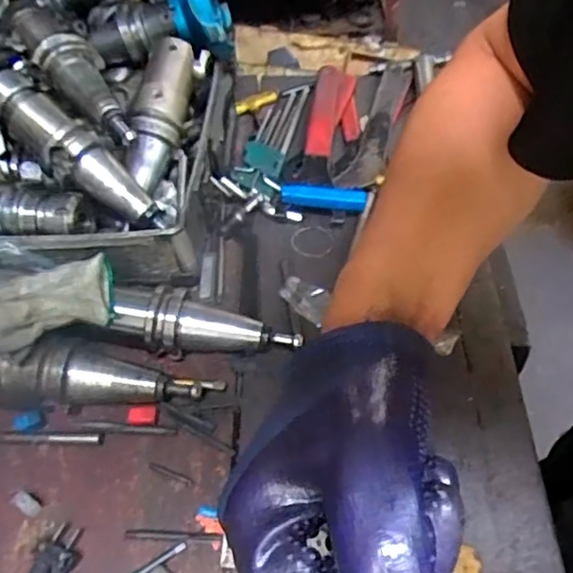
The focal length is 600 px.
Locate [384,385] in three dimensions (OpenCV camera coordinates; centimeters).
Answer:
(3.5, 3.5, 21.0)

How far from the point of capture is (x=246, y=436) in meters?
0.48

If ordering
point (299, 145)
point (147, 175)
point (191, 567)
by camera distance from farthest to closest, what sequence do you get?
point (299, 145) → point (147, 175) → point (191, 567)

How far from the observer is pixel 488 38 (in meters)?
0.35

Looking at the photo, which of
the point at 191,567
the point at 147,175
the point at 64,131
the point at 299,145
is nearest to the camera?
the point at 191,567

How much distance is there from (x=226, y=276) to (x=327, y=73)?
0.29 m

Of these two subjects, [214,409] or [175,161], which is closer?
[214,409]

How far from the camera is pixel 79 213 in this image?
542 millimetres

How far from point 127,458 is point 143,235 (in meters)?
0.18

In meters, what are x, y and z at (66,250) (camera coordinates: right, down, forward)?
(-0.186, -0.030, 0.537)

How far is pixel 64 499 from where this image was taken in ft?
1.54

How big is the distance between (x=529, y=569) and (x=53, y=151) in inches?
19.60

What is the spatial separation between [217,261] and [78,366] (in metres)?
0.17

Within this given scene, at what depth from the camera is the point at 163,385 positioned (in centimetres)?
48.9

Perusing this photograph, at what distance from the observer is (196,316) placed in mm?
511

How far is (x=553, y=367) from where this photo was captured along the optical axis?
55.45 inches

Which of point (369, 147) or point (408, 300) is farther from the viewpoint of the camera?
point (369, 147)

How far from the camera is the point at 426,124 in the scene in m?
0.33

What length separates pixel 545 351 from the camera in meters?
1.42

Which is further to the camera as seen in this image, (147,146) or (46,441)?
(147,146)

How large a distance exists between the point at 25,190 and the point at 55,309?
138 mm

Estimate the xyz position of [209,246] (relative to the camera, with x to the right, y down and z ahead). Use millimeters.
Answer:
(-75, -39, 615)

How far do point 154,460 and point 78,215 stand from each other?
0.726 feet
